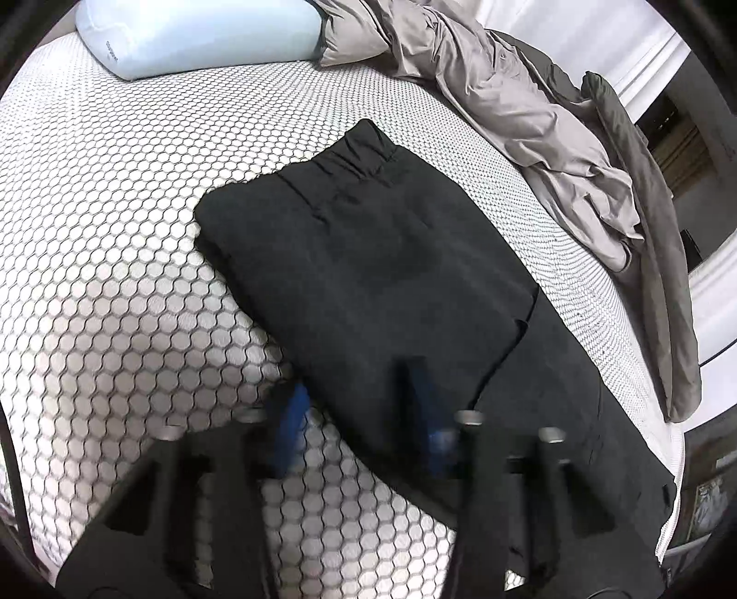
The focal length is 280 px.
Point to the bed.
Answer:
(115, 240)

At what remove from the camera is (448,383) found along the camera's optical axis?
16.1 cm

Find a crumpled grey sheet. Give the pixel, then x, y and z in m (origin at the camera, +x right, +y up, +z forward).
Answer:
[506,92], at (0.301, 0.417, 0.418)

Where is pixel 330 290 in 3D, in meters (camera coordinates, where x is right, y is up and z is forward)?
(-0.016, 0.002, 0.148)

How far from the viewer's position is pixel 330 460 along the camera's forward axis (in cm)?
11.8

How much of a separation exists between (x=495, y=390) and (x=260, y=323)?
0.517 ft

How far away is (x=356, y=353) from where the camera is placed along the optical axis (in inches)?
5.39

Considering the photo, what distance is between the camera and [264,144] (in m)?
0.196

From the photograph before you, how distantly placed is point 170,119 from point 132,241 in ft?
0.435

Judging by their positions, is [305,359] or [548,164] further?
[548,164]

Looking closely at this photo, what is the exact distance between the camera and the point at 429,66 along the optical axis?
438 mm

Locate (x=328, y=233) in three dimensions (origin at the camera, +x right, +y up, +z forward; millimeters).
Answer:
(-21, 39, 175)

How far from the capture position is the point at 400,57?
396mm

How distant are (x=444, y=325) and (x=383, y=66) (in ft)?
1.786

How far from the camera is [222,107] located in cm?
19.7

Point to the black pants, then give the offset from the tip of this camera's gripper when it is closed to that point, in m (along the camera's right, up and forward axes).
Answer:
(368, 257), offset (0.005, 0.058, 0.049)

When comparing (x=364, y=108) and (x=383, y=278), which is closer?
(x=383, y=278)

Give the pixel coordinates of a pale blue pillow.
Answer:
[193,32]

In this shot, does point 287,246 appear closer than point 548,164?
Yes

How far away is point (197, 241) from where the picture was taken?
0.136 meters

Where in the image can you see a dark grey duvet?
(653, 221)

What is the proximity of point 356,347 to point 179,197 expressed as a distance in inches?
5.42
